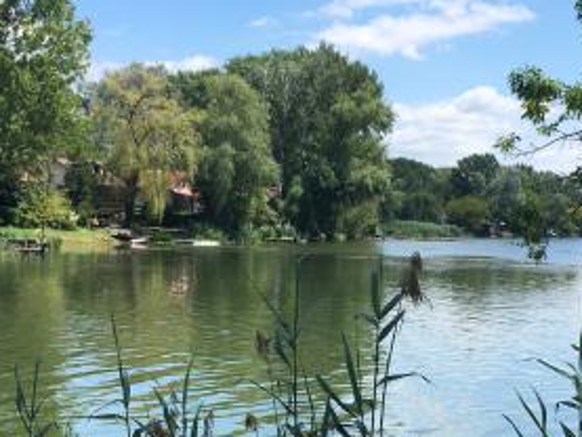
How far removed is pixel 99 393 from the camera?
1277 centimetres

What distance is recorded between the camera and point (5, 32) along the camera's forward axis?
1980 inches

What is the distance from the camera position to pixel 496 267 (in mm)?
48767

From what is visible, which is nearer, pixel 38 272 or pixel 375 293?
pixel 375 293

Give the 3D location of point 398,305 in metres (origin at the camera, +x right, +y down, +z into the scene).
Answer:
(0.39, 0.32, 3.58)

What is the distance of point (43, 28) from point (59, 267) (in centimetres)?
1727

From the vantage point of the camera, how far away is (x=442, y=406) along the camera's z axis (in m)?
12.4

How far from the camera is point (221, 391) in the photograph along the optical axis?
508 inches

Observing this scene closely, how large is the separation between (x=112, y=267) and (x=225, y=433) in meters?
29.5

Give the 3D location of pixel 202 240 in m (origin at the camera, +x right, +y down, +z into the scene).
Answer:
(-5.78, 1.47, 65.01)

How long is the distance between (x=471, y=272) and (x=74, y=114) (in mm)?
21470

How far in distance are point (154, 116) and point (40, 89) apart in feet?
38.1

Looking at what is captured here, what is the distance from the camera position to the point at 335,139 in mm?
76496

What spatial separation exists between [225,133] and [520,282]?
3256 cm

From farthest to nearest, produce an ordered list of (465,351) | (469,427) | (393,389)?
(465,351) → (393,389) → (469,427)

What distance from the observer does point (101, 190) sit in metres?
68.1

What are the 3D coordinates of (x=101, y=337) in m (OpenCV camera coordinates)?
(-3.54, 2.22, 18.39)

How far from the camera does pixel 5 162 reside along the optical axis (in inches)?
1952

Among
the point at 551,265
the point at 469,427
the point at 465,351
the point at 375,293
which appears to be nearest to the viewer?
the point at 375,293

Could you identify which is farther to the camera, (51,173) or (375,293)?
(51,173)

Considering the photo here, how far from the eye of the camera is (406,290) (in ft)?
10.6

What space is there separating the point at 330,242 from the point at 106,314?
5571 centimetres
